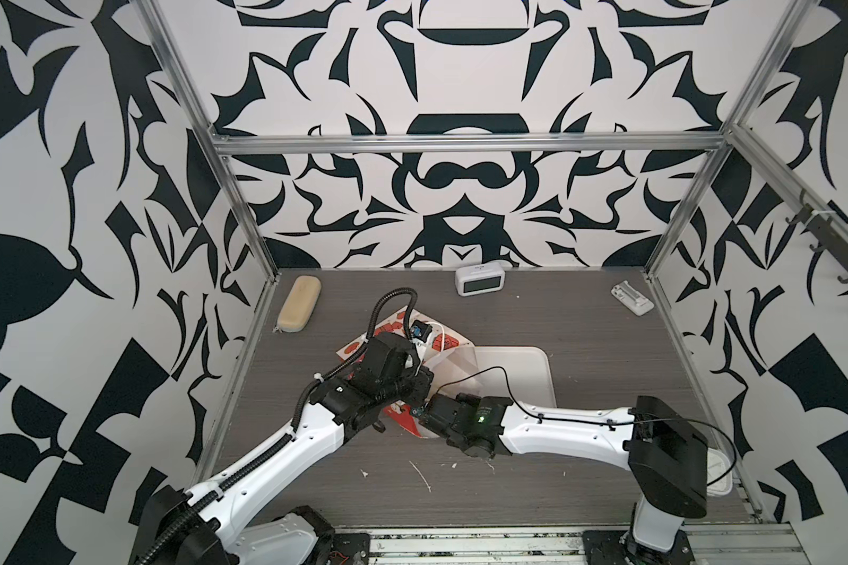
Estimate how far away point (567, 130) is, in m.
0.951
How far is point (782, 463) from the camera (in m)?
0.794
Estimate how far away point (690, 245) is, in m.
1.110
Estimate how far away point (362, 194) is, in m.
1.082
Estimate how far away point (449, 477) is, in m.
0.851
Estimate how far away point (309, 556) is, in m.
0.645
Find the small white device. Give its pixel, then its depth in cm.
(626, 293), 116.2 cm
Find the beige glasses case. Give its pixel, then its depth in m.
(297, 307), 1.103 m
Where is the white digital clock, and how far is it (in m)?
(476, 279), 1.130 m
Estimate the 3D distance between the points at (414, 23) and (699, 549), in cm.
114.8
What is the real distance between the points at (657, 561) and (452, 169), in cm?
90.8
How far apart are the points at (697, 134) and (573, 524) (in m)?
0.916
